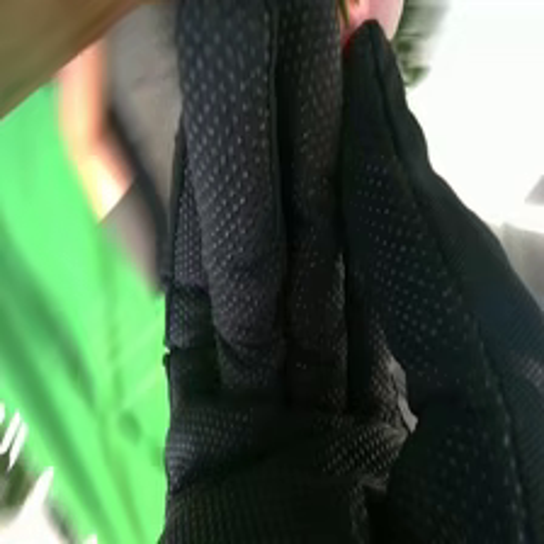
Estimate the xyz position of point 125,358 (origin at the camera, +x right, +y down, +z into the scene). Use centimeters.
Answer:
(-69.8, 23.1, 127.2)

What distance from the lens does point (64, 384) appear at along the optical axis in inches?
50.56

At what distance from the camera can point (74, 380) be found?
1.283 meters

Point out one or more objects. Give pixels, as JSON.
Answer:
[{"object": "pink flower", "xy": [370, 15]}]

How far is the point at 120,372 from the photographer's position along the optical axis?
1.288 meters

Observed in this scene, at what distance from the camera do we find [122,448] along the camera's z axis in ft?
4.464

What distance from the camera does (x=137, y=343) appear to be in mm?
1260

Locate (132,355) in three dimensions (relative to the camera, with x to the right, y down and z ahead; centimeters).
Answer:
(-66.3, 22.5, 127.2)

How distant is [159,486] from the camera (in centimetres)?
141.6

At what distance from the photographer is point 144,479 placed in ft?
4.600

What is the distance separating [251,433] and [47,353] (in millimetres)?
1576

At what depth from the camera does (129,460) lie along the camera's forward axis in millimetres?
1375
